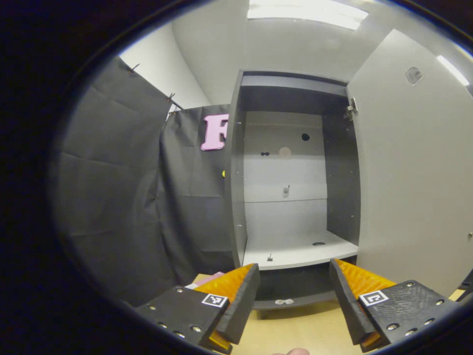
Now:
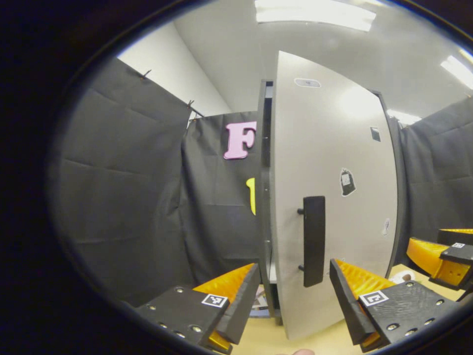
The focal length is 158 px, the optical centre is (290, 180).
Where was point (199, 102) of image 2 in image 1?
[180, 95]
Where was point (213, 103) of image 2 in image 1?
[194, 96]
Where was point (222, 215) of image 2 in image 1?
[198, 206]
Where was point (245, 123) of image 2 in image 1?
[223, 115]
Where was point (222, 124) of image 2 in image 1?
[201, 116]
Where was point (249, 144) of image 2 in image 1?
[225, 135]
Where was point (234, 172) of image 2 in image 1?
[210, 163]
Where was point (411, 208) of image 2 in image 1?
hidden
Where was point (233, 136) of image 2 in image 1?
[210, 128]
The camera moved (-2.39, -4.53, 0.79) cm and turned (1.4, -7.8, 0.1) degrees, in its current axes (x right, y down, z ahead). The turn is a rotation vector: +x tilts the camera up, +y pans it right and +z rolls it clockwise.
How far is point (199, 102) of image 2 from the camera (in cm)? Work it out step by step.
Match in image 1: (180, 95)
Lens distortion: too large to triangulate
Depth ~ 170.5 cm
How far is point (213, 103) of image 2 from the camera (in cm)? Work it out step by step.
Match in image 1: (194, 96)
Lens distortion: too large to triangulate
Depth ~ 211.7 cm
